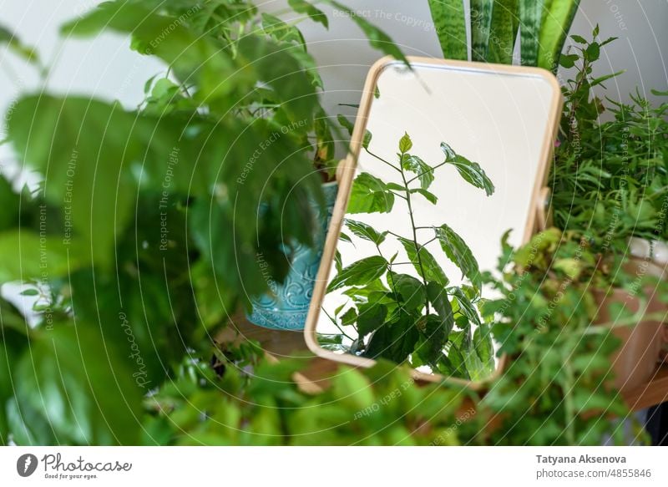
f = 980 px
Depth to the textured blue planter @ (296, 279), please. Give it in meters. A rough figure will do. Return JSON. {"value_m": 1.3}
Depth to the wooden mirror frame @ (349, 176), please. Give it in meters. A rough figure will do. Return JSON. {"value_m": 1.3}
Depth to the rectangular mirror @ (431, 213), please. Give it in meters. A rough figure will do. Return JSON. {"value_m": 1.3}
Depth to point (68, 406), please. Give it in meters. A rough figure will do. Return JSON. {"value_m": 0.9}
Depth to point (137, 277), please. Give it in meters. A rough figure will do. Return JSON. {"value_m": 0.9}
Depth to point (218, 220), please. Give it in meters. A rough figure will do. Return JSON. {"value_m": 0.9}
